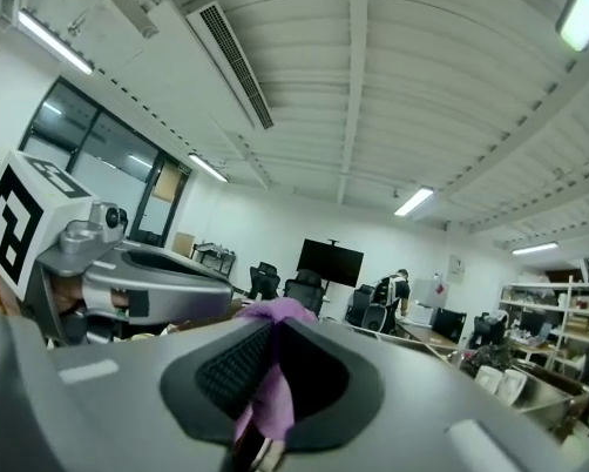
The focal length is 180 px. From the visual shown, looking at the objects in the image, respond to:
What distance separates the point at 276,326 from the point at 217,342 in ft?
0.136

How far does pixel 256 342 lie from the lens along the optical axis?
89mm

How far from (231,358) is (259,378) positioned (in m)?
0.043

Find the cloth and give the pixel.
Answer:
(273, 390)

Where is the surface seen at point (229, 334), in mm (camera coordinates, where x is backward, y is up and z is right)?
(-80, -50, -32)

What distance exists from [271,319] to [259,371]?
0.034 meters

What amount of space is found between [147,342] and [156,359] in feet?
0.041

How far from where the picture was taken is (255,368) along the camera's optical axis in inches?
3.50

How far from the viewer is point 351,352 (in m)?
0.070

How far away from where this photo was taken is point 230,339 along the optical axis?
2.95 inches

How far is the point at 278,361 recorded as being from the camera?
0.105 m

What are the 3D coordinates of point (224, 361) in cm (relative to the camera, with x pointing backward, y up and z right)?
(-6.6, -5.6, -3.0)

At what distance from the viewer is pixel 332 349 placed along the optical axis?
0.242 feet

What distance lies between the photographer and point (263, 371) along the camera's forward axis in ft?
0.324

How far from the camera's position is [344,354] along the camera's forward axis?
0.229ft
